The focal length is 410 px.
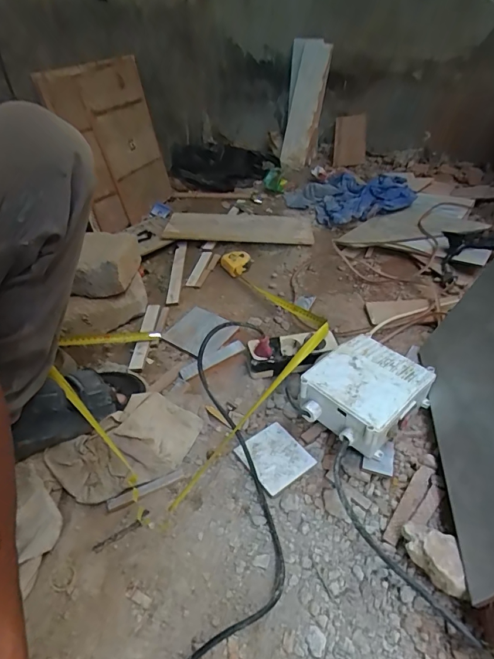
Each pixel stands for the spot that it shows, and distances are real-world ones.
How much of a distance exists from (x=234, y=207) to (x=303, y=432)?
85.6 cm

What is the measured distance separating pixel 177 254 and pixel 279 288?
0.977 ft

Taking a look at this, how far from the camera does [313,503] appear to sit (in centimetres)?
53.5

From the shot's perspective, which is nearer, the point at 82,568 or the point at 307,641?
the point at 307,641

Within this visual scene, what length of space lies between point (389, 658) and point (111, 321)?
0.679 meters

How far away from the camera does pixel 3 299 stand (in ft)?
1.401

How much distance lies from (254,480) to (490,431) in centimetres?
30.9

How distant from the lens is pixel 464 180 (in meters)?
1.415

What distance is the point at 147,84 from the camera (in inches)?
53.00

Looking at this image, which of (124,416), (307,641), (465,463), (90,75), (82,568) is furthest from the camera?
(90,75)

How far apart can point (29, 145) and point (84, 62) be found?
81.3 cm

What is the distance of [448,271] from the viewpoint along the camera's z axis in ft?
2.971

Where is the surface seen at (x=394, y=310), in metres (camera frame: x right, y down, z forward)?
(0.298, -0.038, 0.830)

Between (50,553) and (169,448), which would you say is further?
(169,448)

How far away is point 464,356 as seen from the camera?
609mm

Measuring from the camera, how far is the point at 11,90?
2.664 feet

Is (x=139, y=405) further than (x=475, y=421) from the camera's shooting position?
Yes

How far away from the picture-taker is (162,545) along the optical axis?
0.506 meters

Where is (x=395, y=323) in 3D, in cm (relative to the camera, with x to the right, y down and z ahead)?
(29.3, -1.3, 80.8)

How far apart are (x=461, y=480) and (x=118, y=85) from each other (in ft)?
3.888

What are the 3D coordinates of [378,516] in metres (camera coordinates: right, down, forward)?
(0.163, 0.232, 0.517)

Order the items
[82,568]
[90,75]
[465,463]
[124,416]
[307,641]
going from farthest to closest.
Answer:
[90,75], [124,416], [465,463], [82,568], [307,641]

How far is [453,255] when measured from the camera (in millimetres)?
967
